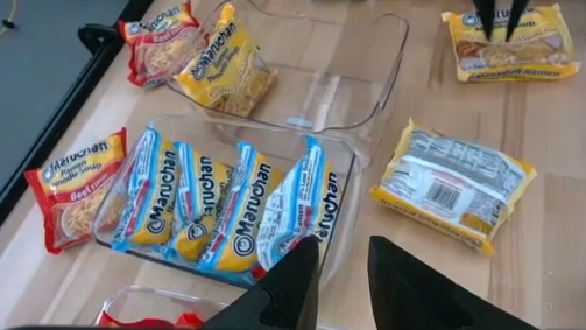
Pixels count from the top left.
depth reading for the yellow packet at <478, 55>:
46.4 cm
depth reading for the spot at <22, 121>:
204.2 cm
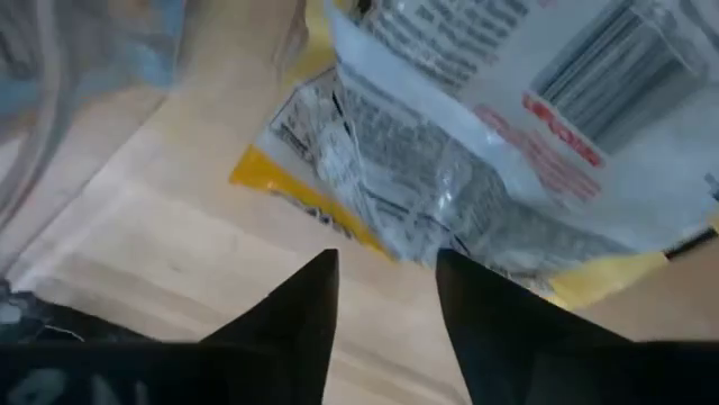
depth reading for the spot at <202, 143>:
15.8 cm
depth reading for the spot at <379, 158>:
12.6 cm
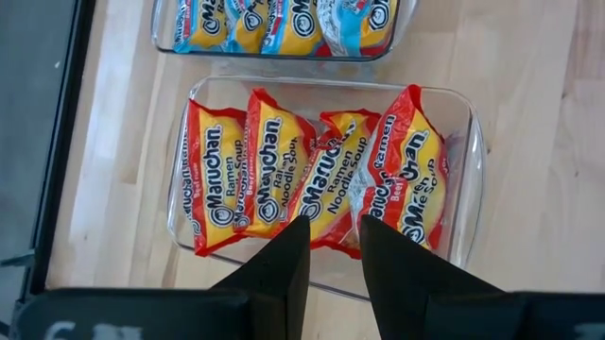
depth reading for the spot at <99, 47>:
46.9 cm
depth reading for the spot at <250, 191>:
26.3 cm
